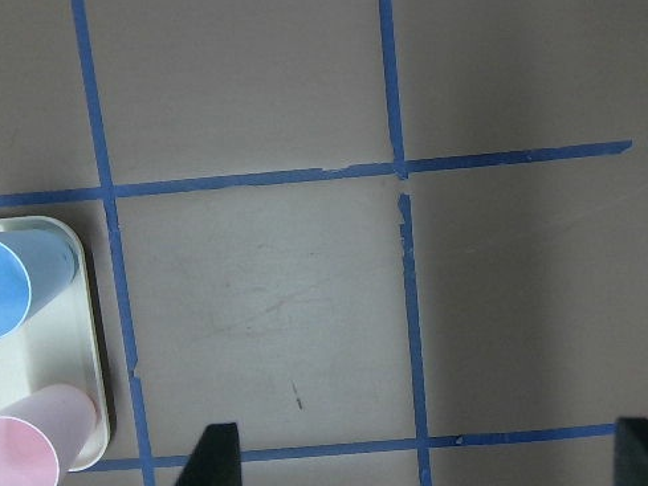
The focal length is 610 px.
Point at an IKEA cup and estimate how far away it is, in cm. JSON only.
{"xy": [5, 276], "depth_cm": 47.0}
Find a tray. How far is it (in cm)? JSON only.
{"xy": [52, 348], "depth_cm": 51.9}
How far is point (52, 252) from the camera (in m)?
0.47
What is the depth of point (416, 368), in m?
0.52
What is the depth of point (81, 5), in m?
0.48
